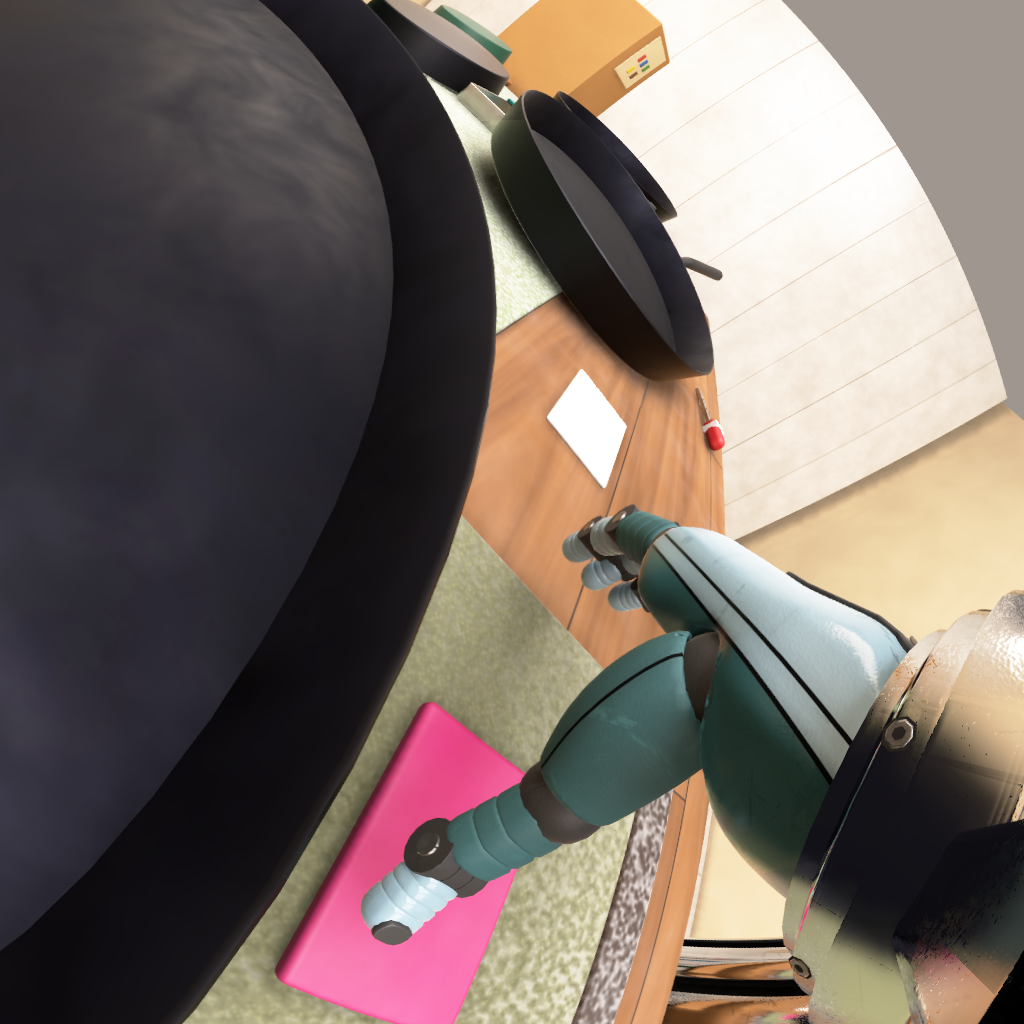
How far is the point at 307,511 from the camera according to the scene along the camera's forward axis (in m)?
0.146

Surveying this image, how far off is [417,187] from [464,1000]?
1.164ft

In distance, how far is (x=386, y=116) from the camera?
0.765 ft

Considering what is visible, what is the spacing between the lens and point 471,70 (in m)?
0.539

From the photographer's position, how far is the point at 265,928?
84 millimetres

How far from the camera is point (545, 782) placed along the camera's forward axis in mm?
84

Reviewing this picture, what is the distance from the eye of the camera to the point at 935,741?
30mm

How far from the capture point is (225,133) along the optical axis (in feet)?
0.502

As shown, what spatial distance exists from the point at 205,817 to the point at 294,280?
0.180 m

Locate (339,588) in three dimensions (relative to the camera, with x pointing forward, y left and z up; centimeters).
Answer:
(12.2, 4.4, -2.0)

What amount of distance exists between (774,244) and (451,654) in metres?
2.481

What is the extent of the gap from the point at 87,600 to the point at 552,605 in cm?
19.0

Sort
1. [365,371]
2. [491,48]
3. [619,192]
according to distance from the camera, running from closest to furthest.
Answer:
[365,371] < [619,192] < [491,48]

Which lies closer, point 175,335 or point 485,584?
point 175,335

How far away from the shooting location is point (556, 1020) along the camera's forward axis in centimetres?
11.8

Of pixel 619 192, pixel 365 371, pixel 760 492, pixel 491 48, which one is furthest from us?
pixel 760 492

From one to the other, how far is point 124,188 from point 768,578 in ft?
0.733

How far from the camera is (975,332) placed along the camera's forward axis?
1.631 meters

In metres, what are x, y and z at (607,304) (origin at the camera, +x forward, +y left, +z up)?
(0.404, -0.083, 0.181)

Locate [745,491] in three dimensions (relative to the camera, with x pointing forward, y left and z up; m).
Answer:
(2.633, -1.333, 0.117)

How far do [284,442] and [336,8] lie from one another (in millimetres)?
340

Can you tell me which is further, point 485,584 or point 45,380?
point 485,584

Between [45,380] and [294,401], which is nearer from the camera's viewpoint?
[45,380]
